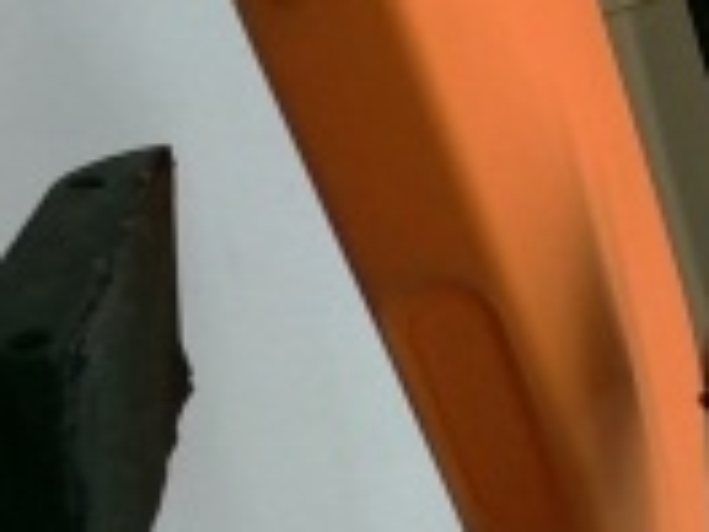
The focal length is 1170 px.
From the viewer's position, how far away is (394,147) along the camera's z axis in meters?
0.076

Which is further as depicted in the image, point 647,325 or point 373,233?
point 647,325

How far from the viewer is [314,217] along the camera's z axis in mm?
363

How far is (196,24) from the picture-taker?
32.1 centimetres

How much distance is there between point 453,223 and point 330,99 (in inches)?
0.47

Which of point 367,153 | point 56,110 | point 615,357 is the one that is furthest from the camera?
point 56,110

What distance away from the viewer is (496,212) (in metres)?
0.081

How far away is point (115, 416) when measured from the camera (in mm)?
81

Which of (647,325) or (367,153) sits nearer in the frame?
(367,153)

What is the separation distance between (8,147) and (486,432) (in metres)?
0.175

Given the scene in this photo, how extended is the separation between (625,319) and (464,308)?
2.6cm

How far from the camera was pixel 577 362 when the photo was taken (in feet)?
0.306

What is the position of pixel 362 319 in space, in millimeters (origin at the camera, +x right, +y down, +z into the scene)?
(2, 16, 376)

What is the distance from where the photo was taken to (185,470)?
10.60 inches

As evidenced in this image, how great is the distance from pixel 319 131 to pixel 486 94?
0.050 feet

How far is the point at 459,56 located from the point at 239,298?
23.2 centimetres

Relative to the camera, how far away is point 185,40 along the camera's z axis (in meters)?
0.313

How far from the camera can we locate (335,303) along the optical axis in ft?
1.188

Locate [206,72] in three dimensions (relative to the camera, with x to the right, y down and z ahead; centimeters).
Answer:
(-4.1, -5.4, 31.9)

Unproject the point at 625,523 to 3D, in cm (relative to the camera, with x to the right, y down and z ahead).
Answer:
(2.2, 2.1, 9.7)

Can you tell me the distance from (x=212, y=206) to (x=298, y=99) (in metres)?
0.235

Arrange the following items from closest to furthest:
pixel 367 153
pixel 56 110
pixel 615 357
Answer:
1. pixel 367 153
2. pixel 615 357
3. pixel 56 110
